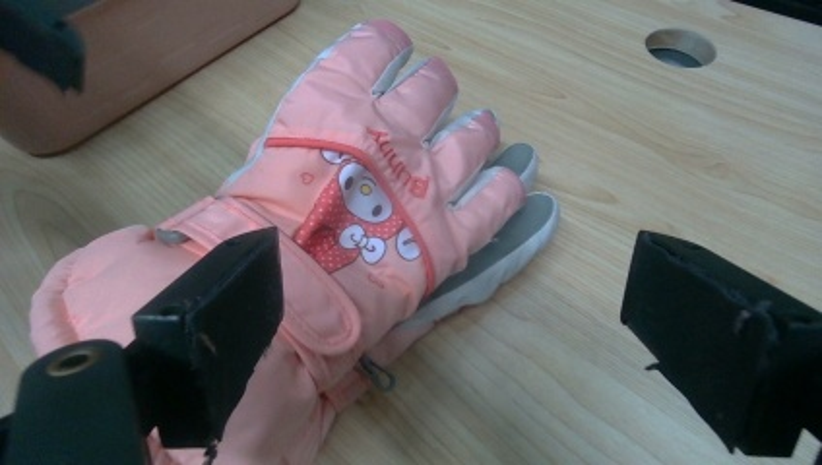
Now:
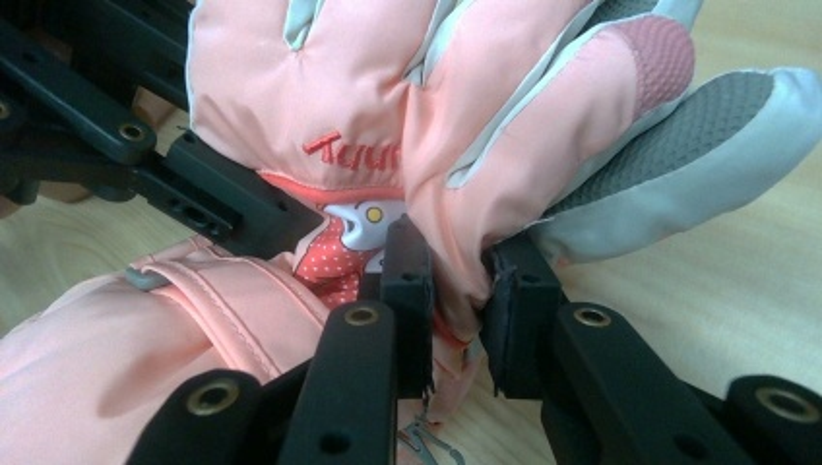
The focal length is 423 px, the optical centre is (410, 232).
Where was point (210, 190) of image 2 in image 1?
moved
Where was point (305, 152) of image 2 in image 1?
moved
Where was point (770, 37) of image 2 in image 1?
[632, 136]
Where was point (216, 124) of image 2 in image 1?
moved
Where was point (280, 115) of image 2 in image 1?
moved
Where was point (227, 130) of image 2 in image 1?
moved
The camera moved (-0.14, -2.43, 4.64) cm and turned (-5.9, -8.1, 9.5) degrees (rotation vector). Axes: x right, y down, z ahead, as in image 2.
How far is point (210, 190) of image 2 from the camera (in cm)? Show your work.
In image 1: it moved, so can't triangulate
Depth by eye ≈ 10.4 cm
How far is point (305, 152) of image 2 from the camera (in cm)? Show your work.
In image 1: it moved, so can't triangulate
Depth by eye ≈ 10.2 cm
